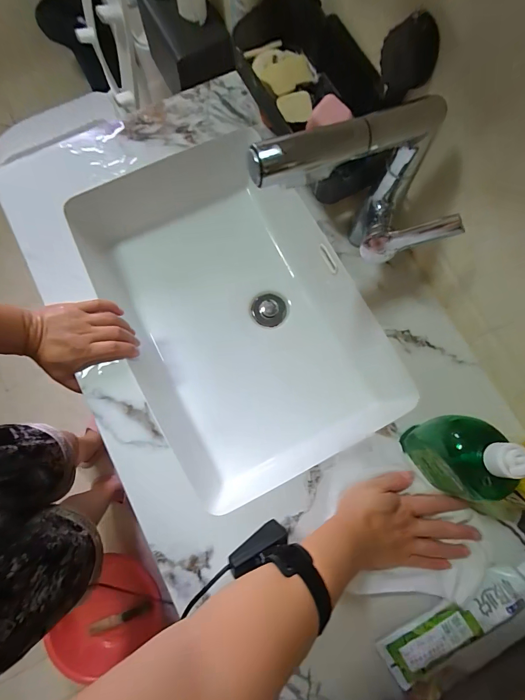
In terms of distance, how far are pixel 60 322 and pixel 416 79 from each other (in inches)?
19.58

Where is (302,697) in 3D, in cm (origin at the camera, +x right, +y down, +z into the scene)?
(4.5, 40.4, 35.3)

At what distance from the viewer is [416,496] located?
0.409 metres

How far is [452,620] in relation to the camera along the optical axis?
0.368 meters

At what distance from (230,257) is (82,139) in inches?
11.36

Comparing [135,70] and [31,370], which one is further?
[31,370]

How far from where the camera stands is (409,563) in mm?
388

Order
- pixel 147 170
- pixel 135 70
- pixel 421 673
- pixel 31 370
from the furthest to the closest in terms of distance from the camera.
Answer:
1. pixel 31 370
2. pixel 135 70
3. pixel 147 170
4. pixel 421 673

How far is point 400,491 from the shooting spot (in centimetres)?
41.1

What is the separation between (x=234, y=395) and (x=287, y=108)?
41.9cm

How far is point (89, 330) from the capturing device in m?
0.440

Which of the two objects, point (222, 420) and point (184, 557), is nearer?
point (184, 557)

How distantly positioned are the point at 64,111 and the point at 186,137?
1044 millimetres

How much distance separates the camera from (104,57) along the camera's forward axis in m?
1.111

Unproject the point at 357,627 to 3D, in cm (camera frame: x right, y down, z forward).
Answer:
(11.3, 33.9, 38.0)

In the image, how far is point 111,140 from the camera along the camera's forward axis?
0.548 m

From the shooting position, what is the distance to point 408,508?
388 millimetres

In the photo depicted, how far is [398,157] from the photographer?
0.387 m

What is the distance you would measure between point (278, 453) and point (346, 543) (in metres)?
0.186

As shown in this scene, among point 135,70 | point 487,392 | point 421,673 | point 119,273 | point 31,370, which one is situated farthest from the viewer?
point 31,370

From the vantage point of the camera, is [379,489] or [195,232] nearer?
[379,489]

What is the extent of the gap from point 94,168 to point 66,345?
0.291 metres

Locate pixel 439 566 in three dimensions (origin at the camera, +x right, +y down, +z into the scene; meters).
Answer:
(0.212, 0.267, 0.389)
